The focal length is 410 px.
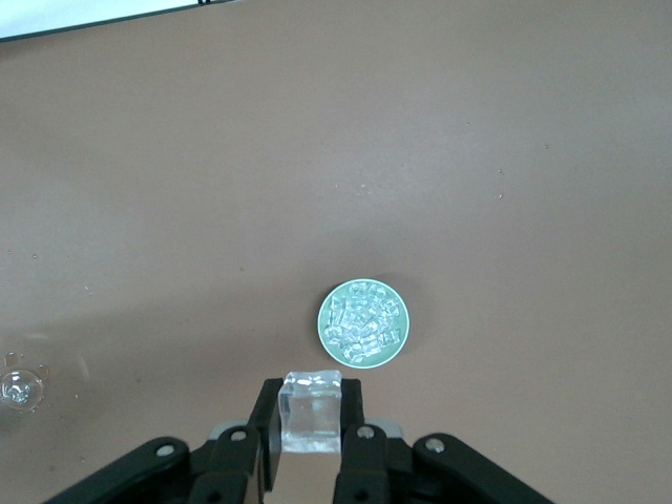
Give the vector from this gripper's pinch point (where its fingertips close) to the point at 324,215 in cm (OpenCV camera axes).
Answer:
(-1.0, -11.9, 46.8)

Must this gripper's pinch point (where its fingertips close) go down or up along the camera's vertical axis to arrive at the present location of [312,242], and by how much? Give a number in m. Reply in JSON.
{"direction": "up", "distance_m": 0.078}

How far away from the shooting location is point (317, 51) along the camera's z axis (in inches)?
24.10

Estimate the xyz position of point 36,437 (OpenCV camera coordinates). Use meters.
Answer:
(-0.496, 0.302, 0.661)

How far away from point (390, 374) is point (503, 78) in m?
0.492

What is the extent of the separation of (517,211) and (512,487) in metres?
0.601

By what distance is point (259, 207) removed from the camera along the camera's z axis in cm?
63.1

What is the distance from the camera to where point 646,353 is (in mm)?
649

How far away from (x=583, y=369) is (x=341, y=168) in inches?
19.84

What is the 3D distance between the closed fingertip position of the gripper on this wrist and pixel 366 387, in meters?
0.517

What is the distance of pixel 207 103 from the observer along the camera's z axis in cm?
61.8

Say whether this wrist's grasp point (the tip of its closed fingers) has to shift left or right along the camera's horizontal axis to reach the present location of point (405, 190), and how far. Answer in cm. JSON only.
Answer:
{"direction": "right", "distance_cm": 11.5}

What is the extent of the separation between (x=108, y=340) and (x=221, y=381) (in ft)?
0.630

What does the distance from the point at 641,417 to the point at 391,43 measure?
2.359 feet

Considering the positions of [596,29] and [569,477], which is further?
[569,477]

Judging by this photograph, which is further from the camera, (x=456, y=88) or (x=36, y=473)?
(x=36, y=473)

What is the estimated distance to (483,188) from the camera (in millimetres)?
628

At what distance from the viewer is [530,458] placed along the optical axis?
2.175 ft

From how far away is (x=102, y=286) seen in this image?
64.1cm

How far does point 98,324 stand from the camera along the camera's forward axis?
2.119ft

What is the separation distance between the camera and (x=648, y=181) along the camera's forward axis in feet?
2.055

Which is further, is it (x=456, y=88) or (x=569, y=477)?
(x=569, y=477)

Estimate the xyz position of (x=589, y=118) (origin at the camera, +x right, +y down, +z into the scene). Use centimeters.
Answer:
(38.6, -20.9, 61.9)

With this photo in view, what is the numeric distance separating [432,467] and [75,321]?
27.76 inches

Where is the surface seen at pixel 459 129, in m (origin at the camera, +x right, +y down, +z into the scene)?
(0.185, -0.190, 0.621)
